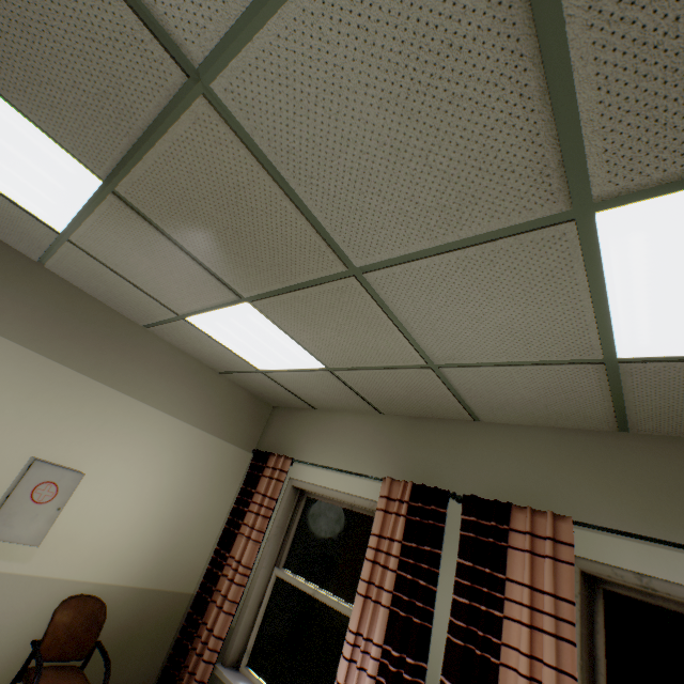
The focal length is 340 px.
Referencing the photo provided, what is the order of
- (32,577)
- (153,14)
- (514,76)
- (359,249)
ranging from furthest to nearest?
(32,577) → (359,249) → (153,14) → (514,76)

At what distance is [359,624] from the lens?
2570 millimetres

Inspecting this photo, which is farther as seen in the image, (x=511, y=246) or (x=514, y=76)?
(x=511, y=246)

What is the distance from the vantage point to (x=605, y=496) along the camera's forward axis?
7.46 feet

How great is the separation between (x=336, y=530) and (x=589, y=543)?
217 centimetres

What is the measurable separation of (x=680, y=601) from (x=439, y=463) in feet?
5.15

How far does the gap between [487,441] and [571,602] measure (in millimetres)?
1130

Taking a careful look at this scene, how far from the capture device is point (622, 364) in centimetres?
178

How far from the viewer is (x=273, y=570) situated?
11.6 ft

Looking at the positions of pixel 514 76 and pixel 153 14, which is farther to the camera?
pixel 153 14

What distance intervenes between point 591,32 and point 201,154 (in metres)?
1.37

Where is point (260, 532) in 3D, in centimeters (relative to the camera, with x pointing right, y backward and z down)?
(-87, -363, 202)

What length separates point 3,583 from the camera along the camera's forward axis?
2.76 metres

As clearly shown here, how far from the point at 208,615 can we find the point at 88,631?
101cm

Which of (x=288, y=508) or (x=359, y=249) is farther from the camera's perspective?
(x=288, y=508)

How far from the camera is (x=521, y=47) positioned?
0.87 m

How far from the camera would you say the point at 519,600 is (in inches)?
84.0

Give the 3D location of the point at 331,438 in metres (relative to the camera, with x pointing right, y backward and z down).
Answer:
(-0.12, -3.94, 1.11)

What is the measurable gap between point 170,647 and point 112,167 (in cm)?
460

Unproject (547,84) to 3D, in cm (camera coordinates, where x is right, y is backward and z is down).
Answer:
(56, -93, -70)

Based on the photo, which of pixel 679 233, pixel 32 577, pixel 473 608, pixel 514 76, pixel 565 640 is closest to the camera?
pixel 514 76

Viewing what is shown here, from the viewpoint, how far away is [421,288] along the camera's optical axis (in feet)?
5.78

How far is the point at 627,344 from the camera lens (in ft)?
5.40
